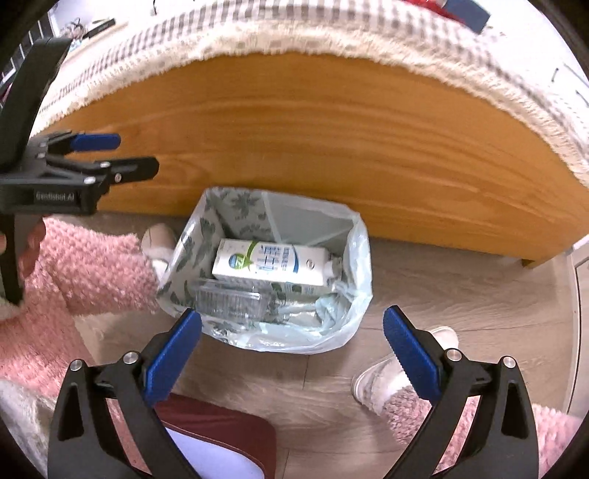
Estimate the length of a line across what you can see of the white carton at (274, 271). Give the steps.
Physical span ≈ 8.0 cm
Edges: (273, 288), (278, 244)
Span in the image = √((278 − 273)² + (288 − 244)²) = 44 px
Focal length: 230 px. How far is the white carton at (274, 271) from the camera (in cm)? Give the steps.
Distance from the camera = focal length × physical span ÷ span in the image = 230 × 8.0 ÷ 44 = 41.8 cm
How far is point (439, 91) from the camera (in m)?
0.144
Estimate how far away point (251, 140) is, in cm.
25.8
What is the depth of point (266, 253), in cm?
40.6
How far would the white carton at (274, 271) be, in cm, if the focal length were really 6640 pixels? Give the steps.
Distance from the camera = focal length × physical span ÷ span in the image = 6640 × 8.0 ÷ 44 = 1207.3 cm
